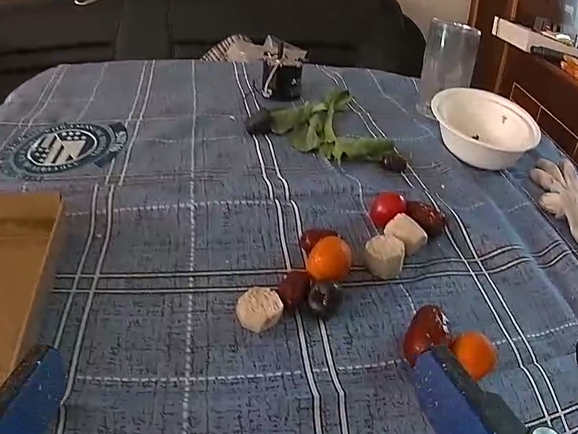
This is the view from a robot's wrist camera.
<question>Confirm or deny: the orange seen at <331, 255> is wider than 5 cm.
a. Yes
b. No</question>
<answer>b</answer>
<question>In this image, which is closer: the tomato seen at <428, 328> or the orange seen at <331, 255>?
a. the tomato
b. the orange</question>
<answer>a</answer>
